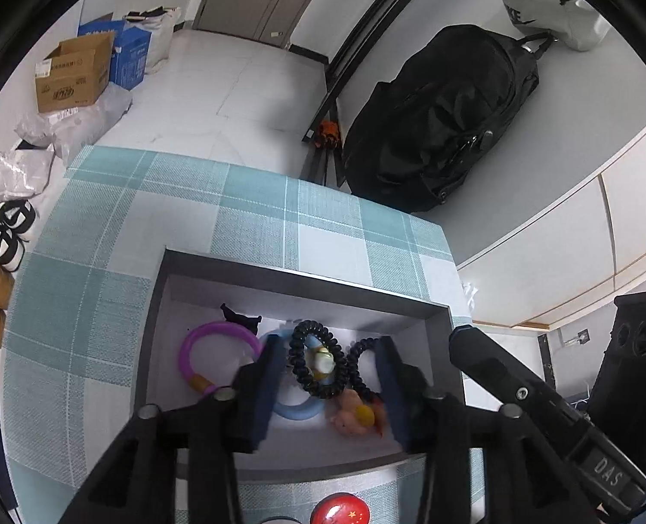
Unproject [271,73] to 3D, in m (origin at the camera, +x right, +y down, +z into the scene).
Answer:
(-0.316, -1.164, 1.303)

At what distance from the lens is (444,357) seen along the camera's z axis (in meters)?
0.160

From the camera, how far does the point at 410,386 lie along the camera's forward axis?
0.259ft

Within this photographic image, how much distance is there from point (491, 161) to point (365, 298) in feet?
1.366

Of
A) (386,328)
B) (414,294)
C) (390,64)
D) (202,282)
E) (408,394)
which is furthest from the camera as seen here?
(390,64)

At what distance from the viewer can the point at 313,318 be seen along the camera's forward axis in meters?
0.174

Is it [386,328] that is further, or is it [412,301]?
[386,328]

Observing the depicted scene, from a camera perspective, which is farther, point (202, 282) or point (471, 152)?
point (471, 152)

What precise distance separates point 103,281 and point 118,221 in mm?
49

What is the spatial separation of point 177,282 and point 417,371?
0.124m

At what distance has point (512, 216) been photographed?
34.0 centimetres

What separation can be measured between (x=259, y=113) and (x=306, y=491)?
1.234m

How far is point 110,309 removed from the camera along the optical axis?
0.409ft

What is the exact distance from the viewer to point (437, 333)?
17.2 centimetres

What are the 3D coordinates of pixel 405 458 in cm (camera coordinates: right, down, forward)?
(4.4, 10.4, 10.8)

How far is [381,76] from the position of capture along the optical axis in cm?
81.3

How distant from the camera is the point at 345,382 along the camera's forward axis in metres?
0.162

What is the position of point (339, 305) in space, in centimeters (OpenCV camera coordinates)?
(1.0, 2.6, 16.0)

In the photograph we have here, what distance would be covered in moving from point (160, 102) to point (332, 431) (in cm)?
121.9

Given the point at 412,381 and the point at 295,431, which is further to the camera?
the point at 295,431

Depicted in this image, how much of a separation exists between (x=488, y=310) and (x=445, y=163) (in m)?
0.529

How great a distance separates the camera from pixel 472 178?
0.427 m

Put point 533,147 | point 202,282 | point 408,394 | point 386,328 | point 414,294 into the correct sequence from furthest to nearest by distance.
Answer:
point 533,147, point 414,294, point 386,328, point 202,282, point 408,394
